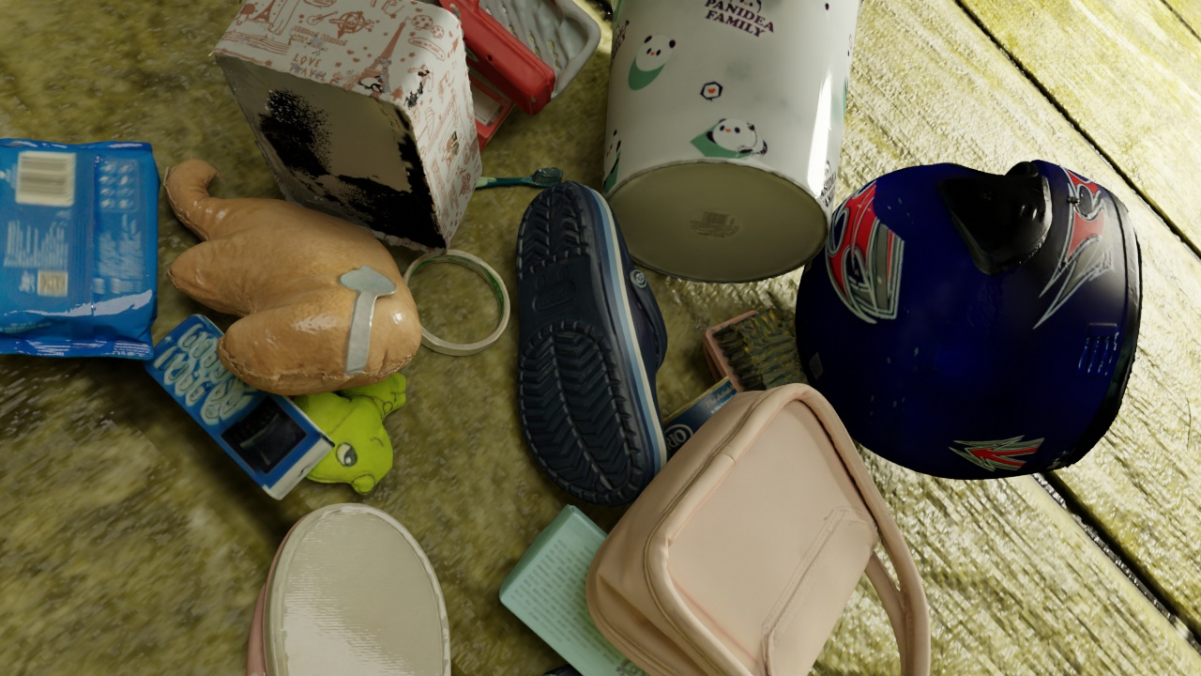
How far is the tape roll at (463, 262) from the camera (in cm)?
65.6
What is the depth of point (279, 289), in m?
0.530
